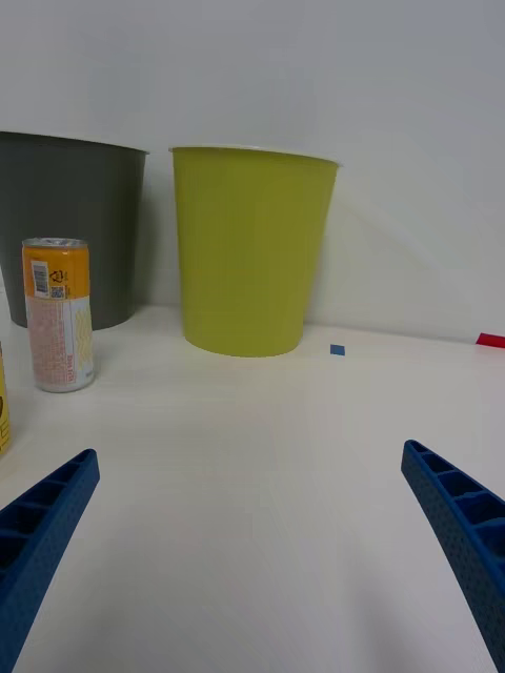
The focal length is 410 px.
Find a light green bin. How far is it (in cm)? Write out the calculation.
Location: (254, 248)
Opposite edges: (234, 356), (255, 150)
Size in pixels = √((255 − 234)² + (356 − 150)²) = 207 px
Physical size ≈ 22.9 cm
Distance from the camera = focal length × physical size / size in pixels = 410 × 22.9 / 207 = 45.4 cm
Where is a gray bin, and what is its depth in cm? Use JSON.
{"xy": [86, 200], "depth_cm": 47.3}
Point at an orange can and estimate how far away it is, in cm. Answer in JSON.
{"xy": [60, 314], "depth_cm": 34.7}
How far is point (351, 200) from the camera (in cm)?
58.3
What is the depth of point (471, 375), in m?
0.511
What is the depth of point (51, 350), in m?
0.356
